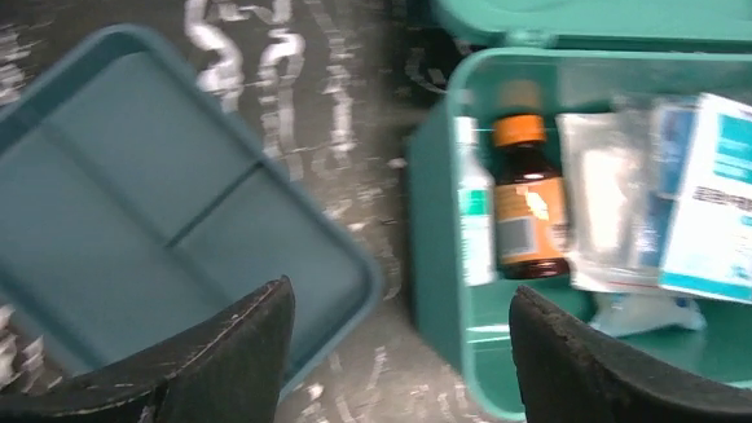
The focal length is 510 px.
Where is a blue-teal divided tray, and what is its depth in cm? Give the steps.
Location: (148, 212)
Opposite edges: (47, 343), (259, 143)
Apparent span = sqrt((259 - 47)^2 + (343 - 143)^2) = 291 px
Actual span ≈ 16.9 cm
Distance from the camera = focal length * actual span / apparent span = 510 * 16.9 / 291 = 29.6 cm
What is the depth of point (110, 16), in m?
0.300
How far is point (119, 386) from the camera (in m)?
0.072
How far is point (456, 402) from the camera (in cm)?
33.3
